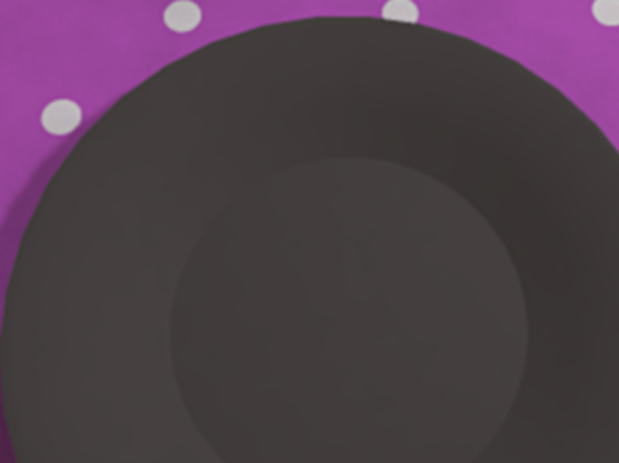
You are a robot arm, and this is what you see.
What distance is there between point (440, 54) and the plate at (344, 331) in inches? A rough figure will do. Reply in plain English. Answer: ~4 inches
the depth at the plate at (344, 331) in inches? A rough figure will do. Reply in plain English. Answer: I'd say 9 inches.
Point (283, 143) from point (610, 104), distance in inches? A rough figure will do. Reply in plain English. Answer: Somewhere around 4 inches.
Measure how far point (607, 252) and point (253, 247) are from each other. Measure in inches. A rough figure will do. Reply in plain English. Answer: approx 4 inches
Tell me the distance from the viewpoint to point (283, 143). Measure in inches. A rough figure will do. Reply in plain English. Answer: Roughly 10 inches.
